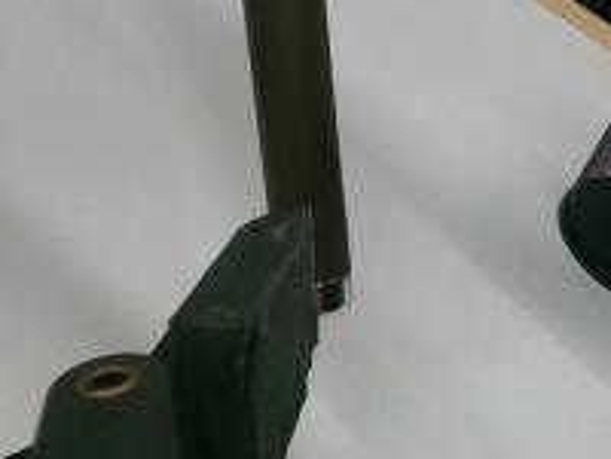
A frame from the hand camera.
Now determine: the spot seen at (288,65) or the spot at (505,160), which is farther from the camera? The spot at (505,160)
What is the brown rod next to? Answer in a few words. The dark gripper finger
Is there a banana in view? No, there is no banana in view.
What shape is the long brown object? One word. Cylindrical
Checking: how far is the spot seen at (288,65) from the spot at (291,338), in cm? About 7.3 cm
